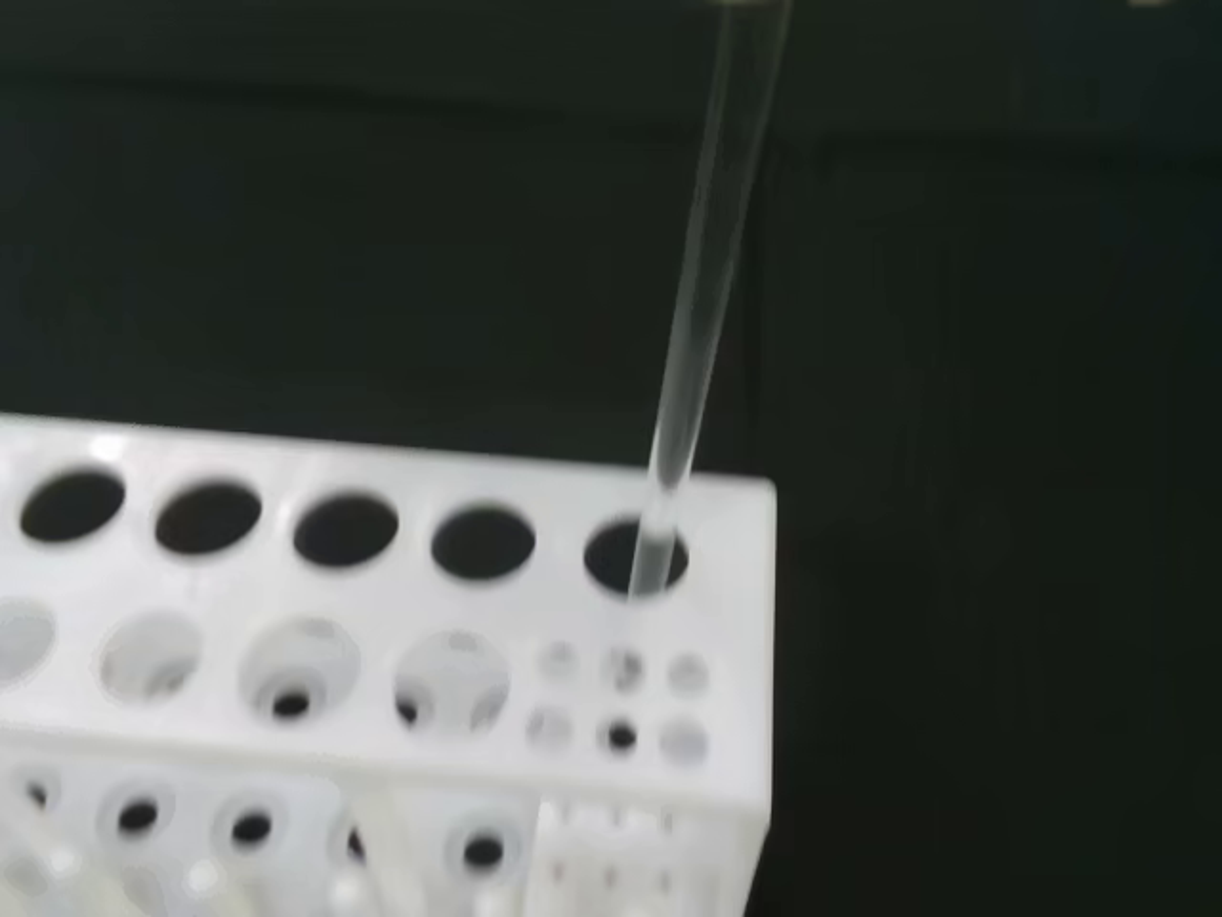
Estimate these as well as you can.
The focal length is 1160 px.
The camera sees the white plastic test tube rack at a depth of 21.9 centimeters.
